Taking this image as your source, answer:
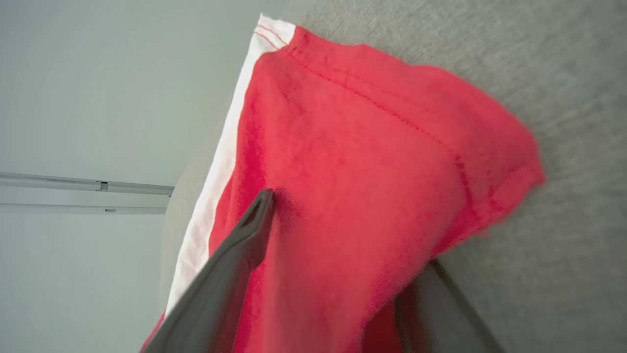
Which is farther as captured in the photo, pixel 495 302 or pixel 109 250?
pixel 109 250

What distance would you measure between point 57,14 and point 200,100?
12.88 inches

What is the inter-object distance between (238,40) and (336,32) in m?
0.499

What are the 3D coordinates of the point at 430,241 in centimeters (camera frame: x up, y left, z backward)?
(-1.8, -3.2, -6.6)

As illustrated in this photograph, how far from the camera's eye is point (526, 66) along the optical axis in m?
0.060

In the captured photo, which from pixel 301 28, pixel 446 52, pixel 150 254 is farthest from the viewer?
pixel 150 254

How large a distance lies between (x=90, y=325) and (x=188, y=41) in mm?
897

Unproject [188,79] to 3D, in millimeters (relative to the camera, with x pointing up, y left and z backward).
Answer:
(245, 319, -613)

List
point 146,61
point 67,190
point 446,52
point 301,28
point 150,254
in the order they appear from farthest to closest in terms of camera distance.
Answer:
point 150,254 > point 67,190 > point 146,61 > point 301,28 > point 446,52

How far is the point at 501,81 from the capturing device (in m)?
0.063

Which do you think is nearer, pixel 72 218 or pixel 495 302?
pixel 495 302

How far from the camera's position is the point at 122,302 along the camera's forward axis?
32.39 inches

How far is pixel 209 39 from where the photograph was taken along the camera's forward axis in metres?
0.520

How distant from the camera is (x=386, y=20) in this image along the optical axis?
0.098m

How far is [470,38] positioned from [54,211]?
3.470 feet

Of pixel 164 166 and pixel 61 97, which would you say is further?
pixel 164 166

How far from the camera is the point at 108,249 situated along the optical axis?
856 mm

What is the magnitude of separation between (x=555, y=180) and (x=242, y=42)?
609 mm

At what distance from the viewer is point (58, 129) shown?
0.691 meters

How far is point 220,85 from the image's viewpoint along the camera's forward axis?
64.8 centimetres

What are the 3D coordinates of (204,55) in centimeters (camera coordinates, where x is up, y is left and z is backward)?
(27.7, 25.0, -55.5)

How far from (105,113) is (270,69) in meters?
0.792

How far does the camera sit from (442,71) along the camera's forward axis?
0.245 ft
